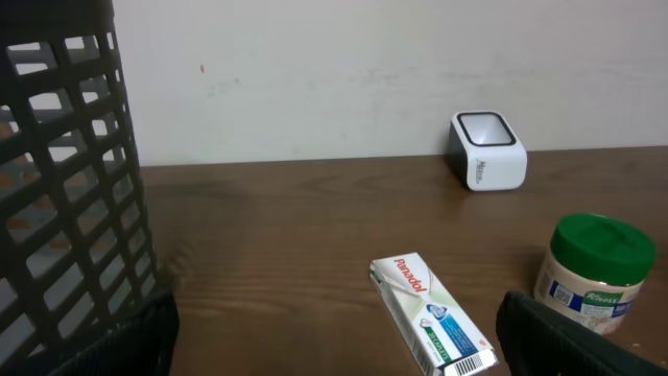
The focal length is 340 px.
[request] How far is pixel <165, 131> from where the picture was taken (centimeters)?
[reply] 60.6 centimeters.
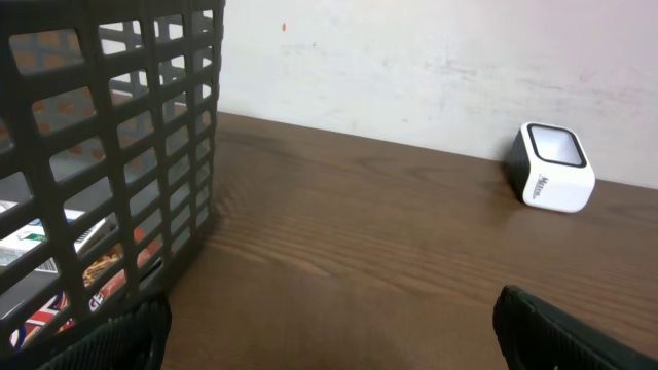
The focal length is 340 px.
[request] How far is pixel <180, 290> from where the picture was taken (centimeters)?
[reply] 29.1 centimeters.
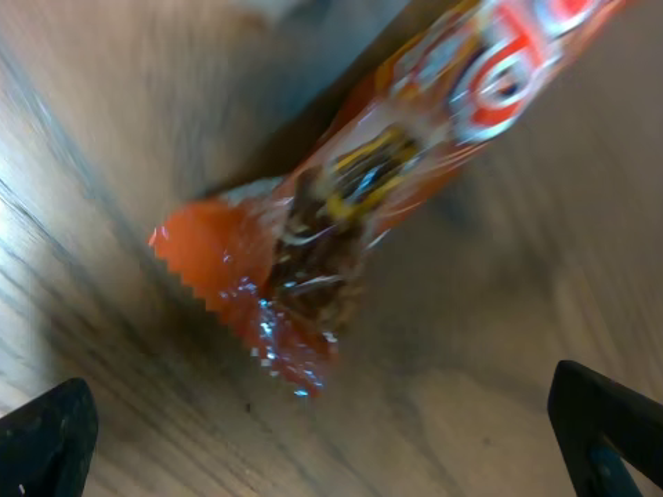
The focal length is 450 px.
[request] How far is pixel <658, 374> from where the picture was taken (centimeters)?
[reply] 20.5 centimeters.
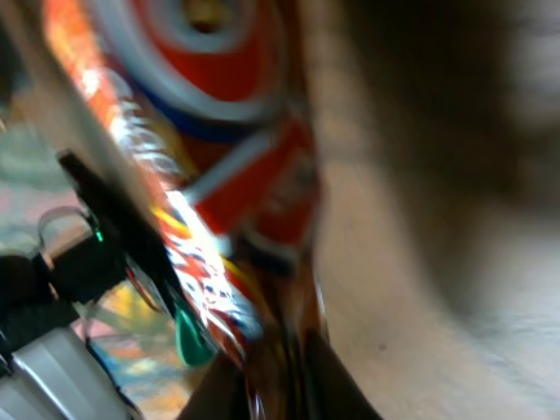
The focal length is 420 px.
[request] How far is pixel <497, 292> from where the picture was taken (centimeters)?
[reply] 9.4 centimeters.
